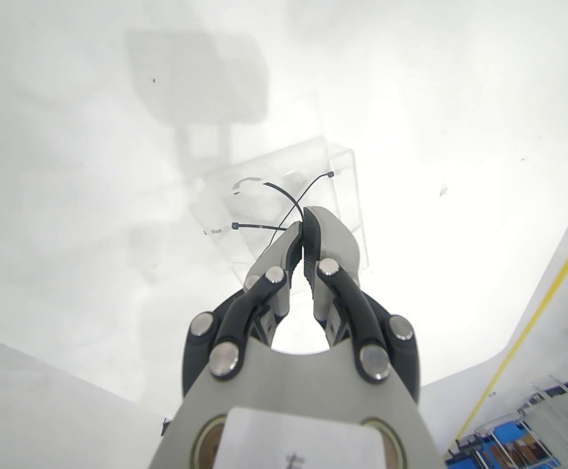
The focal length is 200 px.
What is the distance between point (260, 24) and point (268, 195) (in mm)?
99

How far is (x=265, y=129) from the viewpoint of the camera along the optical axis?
13.2 centimetres

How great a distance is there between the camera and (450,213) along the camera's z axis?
20.4cm

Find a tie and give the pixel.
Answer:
(284, 190)

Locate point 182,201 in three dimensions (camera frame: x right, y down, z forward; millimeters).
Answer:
(-86, -13, 143)

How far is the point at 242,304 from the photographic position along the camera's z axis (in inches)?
2.88

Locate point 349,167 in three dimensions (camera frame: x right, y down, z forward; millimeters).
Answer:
(39, -41, 157)

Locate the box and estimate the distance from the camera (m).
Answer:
(346, 200), 0.171 m

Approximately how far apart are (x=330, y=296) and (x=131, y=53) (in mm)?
154

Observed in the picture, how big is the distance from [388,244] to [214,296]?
184 millimetres

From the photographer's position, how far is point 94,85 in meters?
0.105

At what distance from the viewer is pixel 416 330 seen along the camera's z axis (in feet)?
1.017

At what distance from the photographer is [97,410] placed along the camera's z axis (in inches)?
53.76

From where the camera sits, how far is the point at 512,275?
0.284 metres

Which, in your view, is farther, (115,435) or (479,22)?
(115,435)

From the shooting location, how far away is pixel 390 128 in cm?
14.9

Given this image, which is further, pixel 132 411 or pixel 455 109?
pixel 132 411

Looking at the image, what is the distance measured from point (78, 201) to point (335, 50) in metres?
0.189

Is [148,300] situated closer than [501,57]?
No
